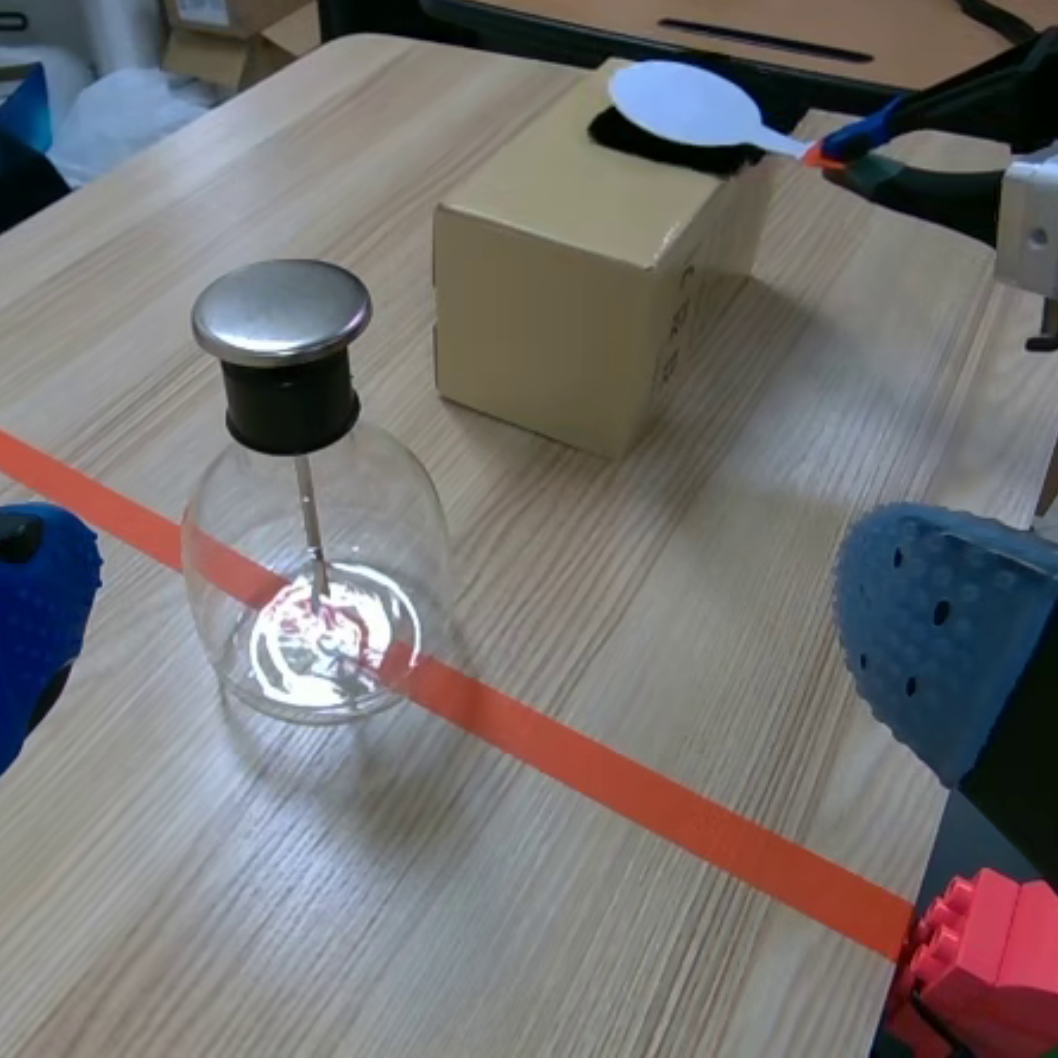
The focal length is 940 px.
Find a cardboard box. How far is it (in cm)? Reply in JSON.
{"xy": [590, 260], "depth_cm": 36.0}
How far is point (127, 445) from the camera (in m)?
0.45
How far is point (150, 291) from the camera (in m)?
0.54
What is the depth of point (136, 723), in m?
0.34
